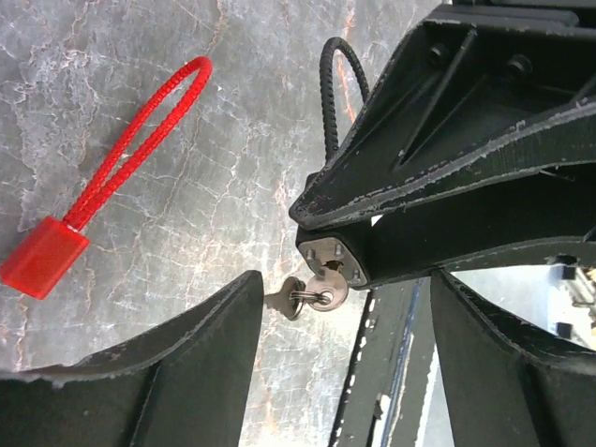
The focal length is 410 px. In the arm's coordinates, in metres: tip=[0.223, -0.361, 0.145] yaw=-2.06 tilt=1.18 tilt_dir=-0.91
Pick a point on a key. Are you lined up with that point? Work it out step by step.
Key: pixel (278, 300)
Spot straight below the gripper: (345, 276)
Offset right in the picture ≈ -0.021 m
Offset up in the picture ≈ -0.008 m
Picture right, in the arm's axes = (cos(yaw), sin(yaw)) = (cos(-2.06), sin(-2.06)) = (-0.470, -0.883)
Picture up, in the arm's axes = (-sin(yaw), cos(yaw)) = (0.883, -0.470)
Move = offset right × picture right + offset up × picture up = -0.021 × (-0.470, -0.883) + (-0.008) × (0.883, -0.470) = (0.003, 0.022) m
Goal = tip + move = (0.223, -0.361) + (0.003, 0.022) = (0.226, -0.339) m
Length of the move = √(0.003² + 0.022²) = 0.022 m
Lined up (within 0.02 m)? 0.022 ≥ 0.02, so no
